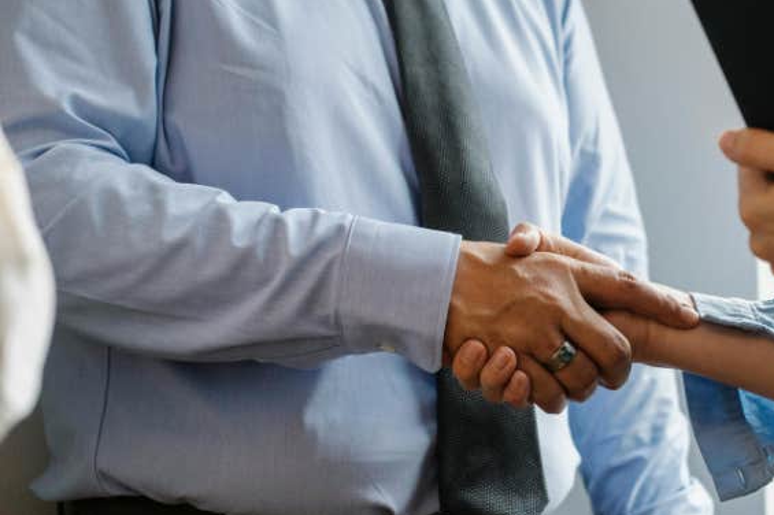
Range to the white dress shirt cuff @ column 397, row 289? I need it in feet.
It's about 4.1 ft away.
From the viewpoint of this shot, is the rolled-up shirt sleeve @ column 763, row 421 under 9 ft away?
yes
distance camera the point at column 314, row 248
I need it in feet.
Around 4.0 ft.
